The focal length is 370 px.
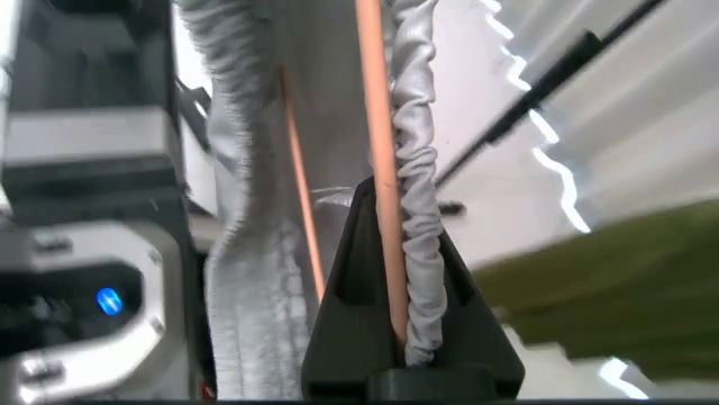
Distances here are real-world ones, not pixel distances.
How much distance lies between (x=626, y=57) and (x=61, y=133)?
1516mm

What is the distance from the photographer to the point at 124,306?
1.086 feet

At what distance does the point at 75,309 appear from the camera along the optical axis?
0.321 meters

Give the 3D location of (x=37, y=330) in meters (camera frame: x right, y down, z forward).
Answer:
(-0.275, 0.110, 0.306)

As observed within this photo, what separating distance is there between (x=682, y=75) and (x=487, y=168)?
2.009 feet

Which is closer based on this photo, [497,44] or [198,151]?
[198,151]

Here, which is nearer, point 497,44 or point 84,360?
point 84,360

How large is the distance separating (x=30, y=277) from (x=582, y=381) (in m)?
1.389

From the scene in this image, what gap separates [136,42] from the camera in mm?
405

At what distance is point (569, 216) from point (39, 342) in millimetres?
1526

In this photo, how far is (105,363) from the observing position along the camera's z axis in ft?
0.973

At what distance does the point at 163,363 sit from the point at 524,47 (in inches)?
69.40

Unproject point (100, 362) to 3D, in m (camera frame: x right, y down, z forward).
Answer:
(-0.214, 0.133, 0.296)

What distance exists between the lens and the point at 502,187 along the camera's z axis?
1.359 metres

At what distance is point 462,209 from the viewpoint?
4.110ft

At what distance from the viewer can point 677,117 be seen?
1065 mm

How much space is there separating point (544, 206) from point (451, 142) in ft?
1.406

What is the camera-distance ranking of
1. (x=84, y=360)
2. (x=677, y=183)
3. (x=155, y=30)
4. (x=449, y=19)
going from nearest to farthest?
(x=84, y=360) < (x=155, y=30) < (x=677, y=183) < (x=449, y=19)

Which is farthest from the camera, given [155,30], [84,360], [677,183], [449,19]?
[449,19]

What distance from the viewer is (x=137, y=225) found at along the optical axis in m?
0.347

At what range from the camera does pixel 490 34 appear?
5.508ft

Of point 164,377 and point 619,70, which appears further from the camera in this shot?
point 619,70

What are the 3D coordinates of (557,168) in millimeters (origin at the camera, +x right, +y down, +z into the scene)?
(806, -137, 1454)
